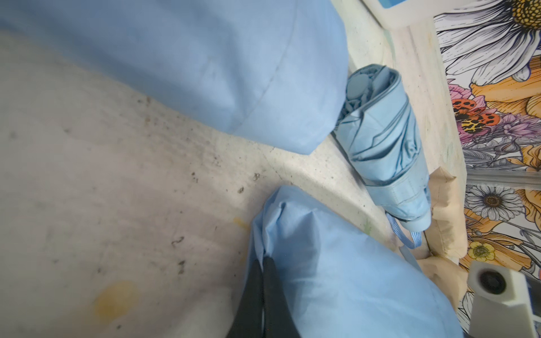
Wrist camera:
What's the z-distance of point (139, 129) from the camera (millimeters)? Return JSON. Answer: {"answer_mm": 71}
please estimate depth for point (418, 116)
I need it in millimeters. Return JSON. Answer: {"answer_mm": 291}
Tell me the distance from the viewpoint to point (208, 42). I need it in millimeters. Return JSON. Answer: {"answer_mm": 49}
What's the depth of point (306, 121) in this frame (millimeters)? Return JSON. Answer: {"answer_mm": 78}
